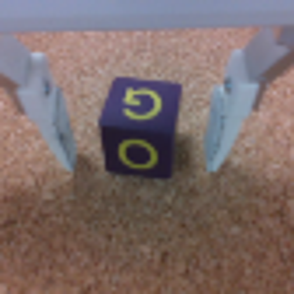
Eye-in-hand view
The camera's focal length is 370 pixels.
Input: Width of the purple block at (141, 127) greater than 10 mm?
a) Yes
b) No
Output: a
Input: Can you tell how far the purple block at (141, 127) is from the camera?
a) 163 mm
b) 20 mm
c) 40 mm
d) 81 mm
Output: a
